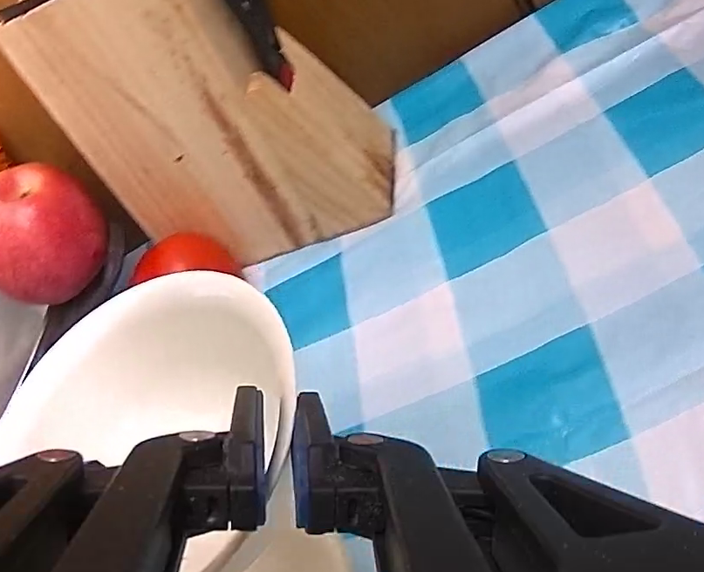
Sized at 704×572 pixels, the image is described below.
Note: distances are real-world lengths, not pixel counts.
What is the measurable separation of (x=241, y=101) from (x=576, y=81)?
18.8cm

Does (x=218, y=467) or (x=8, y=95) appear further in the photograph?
(x=8, y=95)

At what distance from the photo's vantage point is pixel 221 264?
37.5 cm

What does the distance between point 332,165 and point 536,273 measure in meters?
0.123

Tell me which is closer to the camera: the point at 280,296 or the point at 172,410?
the point at 172,410

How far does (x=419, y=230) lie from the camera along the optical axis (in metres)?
0.351

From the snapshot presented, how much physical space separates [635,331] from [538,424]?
55mm

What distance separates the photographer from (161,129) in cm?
32.8

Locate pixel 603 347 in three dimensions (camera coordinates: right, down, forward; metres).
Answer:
(0.104, 0.026, 0.255)

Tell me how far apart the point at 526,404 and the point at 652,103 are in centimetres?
17.2

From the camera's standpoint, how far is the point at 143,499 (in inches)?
3.06

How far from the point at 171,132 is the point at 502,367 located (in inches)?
8.09

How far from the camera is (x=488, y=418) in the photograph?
0.877ft

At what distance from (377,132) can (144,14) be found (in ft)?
0.553

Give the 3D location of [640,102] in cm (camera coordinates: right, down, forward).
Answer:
(15.5, -9.4, 31.1)

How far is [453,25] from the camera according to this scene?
1.297 feet

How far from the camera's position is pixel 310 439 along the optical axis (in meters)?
0.113

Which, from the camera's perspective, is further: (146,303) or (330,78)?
(330,78)

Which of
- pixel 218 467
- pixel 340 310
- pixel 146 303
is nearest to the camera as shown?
pixel 218 467

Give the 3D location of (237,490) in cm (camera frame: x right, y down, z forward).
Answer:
(-1.7, 3.1, 9.4)

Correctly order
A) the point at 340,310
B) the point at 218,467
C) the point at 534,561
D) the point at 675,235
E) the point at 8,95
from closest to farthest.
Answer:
the point at 534,561
the point at 218,467
the point at 675,235
the point at 340,310
the point at 8,95

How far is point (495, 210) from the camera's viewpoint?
32.9 cm

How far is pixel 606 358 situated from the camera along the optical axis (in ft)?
0.825
